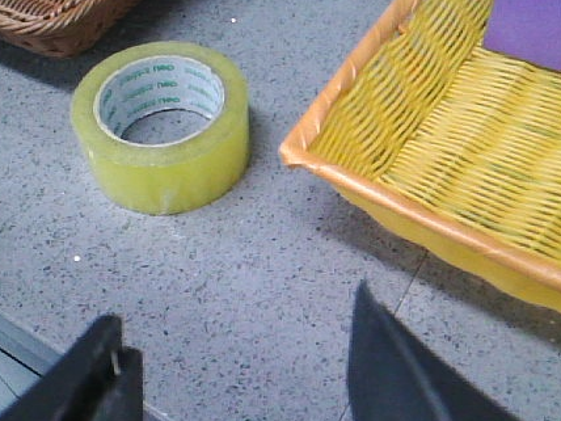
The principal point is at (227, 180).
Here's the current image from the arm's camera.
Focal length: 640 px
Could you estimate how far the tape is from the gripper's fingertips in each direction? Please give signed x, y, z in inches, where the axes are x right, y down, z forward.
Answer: (-1.3, -1.3, 10.2)
